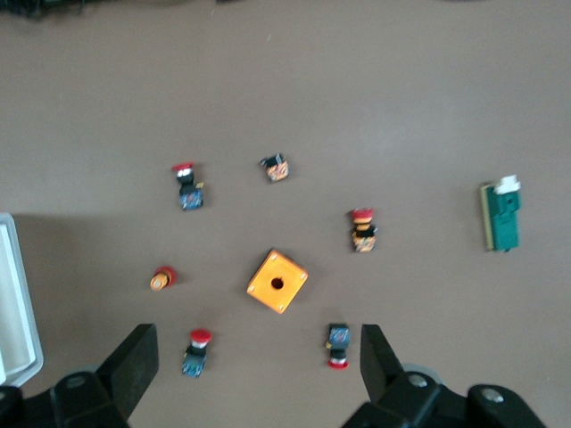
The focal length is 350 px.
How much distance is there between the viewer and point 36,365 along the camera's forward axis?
61.6 centimetres

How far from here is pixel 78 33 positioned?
23.13 inches

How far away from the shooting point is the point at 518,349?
681 millimetres

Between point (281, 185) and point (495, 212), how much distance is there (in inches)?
15.38

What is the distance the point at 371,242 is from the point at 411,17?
41.1cm

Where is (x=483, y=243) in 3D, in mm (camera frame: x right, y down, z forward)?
(374, 49, 658)

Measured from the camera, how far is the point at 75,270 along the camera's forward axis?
0.623 m

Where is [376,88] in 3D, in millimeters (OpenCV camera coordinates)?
(159, -234, 622)

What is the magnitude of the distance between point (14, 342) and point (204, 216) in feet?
1.261

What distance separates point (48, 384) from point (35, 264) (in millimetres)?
228

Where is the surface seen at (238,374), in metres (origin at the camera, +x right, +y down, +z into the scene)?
(-0.094, 0.297, 0.655)

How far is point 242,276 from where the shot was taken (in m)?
0.639

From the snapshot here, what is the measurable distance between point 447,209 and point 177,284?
0.523 meters

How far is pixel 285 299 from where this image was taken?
0.582 meters

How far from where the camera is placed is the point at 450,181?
64.4 centimetres

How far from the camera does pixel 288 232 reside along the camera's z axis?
25.04 inches

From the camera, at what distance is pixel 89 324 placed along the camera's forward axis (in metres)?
0.633

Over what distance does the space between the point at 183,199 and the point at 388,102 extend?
1.328 ft
